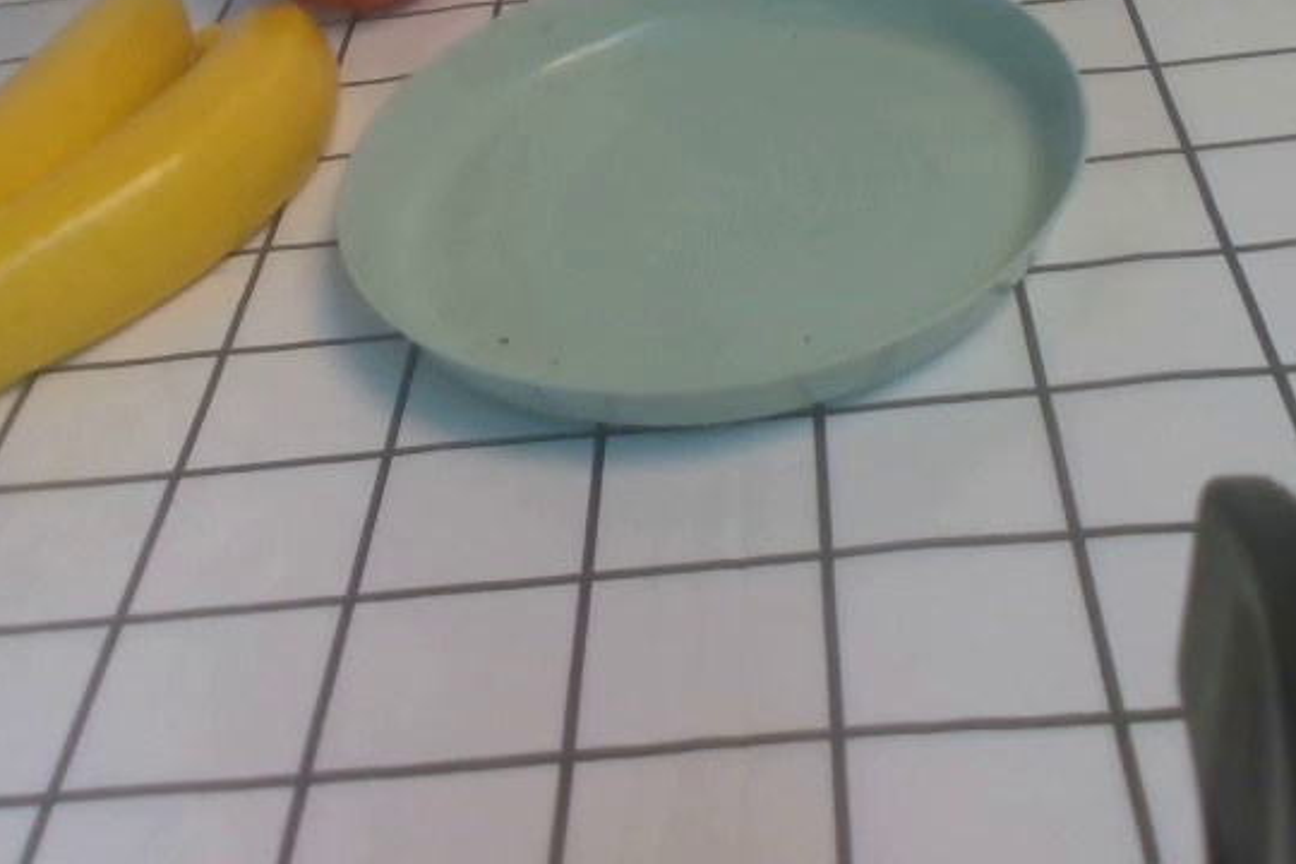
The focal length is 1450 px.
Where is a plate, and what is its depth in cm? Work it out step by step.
Location: (718, 186)
Opposite edges: (345, 257), (1083, 119)
Apparent size = sqrt((1083 - 345)^2 + (257 - 119)^2) = 751 px
Actual size: about 19.1 cm
Distance from the camera = focal length * actual size / apparent size = 1450 * 19.1 / 751 = 36.9 cm
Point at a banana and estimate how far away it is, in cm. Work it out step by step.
Location: (138, 217)
Opposite edges: (98, 141), (203, 272)
Apparent size = sqrt((203 - 98)^2 + (272 - 141)^2) = 168 px
Actual size: about 4.2 cm
Distance from the camera = focal length * actual size / apparent size = 1450 * 4.2 / 168 = 36.2 cm
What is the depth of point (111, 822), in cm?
27.6
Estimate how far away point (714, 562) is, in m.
0.304
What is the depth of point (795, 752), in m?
0.267
